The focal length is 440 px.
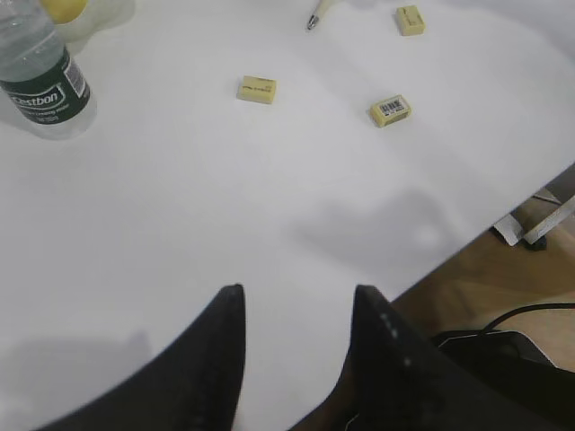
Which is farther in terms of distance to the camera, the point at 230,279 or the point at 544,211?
the point at 544,211

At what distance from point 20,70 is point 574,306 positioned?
1.123 m

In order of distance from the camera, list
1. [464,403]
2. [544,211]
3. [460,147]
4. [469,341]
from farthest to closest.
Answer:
[544,211] > [469,341] > [460,147] > [464,403]

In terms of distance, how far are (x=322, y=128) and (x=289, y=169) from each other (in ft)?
0.175

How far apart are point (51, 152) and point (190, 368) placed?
14.88 inches

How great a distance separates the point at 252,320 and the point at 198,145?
16.6cm

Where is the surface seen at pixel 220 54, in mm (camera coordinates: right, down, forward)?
(-68, -147, 452)

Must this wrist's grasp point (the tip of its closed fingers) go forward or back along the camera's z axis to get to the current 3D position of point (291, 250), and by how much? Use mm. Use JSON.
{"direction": "forward", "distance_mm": 234}

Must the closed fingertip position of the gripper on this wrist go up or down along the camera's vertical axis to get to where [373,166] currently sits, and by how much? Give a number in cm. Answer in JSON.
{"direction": "up", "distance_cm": 6.0}

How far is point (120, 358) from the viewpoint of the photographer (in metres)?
0.315

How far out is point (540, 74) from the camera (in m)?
0.444

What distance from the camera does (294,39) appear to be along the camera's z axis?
0.462 metres

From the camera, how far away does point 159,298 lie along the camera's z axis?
33.5cm

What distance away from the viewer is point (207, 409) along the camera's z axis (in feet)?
0.252

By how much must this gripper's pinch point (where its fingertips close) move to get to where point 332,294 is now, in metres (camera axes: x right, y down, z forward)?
(0.032, 0.041, 0.218)

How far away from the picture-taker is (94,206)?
1.216 ft

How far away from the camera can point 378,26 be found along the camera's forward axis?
47.2cm

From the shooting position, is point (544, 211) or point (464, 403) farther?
point (544, 211)

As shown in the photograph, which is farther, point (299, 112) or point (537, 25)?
point (537, 25)

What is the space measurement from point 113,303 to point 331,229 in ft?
0.581

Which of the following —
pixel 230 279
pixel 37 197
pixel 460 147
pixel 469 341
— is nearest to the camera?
pixel 230 279

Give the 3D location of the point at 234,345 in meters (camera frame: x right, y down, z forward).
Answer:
(-0.012, 0.033, 0.101)

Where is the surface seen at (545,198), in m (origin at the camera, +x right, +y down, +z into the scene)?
(0.614, 0.000, 1.061)

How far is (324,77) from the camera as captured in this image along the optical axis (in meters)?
0.439

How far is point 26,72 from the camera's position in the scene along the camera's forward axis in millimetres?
330

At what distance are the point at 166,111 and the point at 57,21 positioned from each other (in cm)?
14.1

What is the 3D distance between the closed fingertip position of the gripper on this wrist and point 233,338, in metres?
0.025
